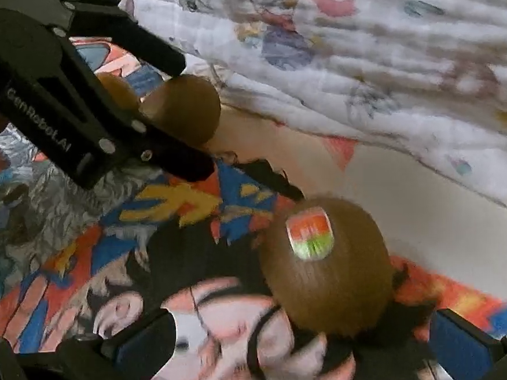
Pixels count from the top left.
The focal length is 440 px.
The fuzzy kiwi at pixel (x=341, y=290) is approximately 0.053 m in width.
